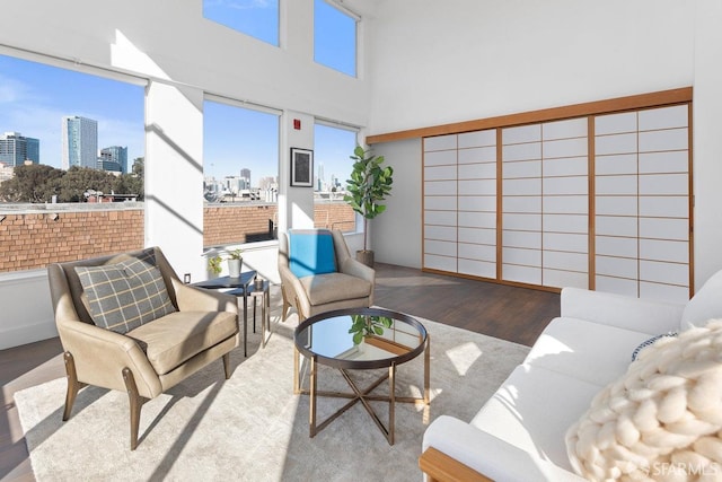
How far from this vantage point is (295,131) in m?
5.18

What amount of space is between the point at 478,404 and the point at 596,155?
11.9ft

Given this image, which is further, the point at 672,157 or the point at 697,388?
the point at 672,157

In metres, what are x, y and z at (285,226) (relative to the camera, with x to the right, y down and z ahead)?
(-1.06, -0.21, 5.19)

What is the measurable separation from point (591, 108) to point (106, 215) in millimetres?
5278

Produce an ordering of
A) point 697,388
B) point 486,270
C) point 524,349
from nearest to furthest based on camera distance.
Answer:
point 697,388, point 524,349, point 486,270

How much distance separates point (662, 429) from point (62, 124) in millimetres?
4331

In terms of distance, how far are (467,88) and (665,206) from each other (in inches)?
110

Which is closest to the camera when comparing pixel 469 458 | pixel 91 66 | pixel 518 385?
pixel 469 458

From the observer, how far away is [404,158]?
6312mm

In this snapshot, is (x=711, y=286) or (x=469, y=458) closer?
(x=469, y=458)

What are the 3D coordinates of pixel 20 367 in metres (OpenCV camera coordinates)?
(-2.35, 0.87, 2.55)

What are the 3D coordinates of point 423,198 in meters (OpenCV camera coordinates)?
(1.01, -0.69, 5.96)

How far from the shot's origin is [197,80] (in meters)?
4.06

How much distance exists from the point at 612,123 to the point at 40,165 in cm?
573

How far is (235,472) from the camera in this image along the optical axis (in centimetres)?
156

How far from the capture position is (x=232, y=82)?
172 inches

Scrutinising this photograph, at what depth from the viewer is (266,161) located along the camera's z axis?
4.99 m

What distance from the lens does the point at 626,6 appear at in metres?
3.98

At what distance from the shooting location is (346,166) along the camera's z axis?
6.29 m

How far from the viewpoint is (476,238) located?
540 centimetres

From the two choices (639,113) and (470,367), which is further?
(639,113)

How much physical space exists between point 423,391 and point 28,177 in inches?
141
